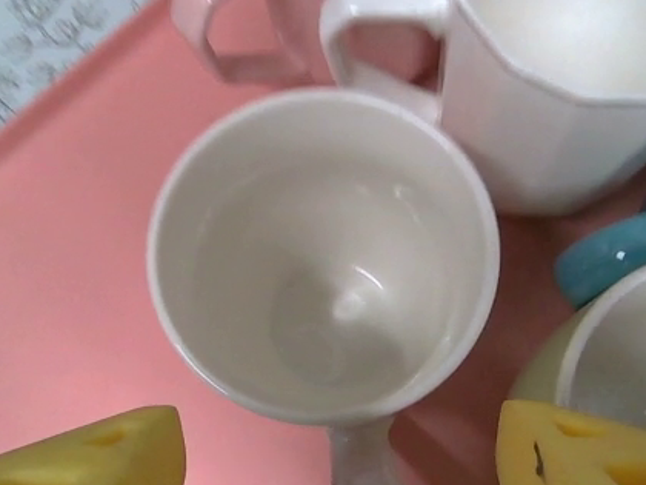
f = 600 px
Query: If the gripper's fingertips can travel only 0.4 metres, is the faceted white mug located at [606, 5] within reach?
Result: yep
Query: in this photo, which way does the faceted white mug located at [606, 5] have to slide to end up at the pink tray located at [23, 280]: right or left?
Result: left
Query: For moving the faceted white mug located at [606, 5] to the pink tray located at [23, 280], state the direction in the image: up or down.
Result: down
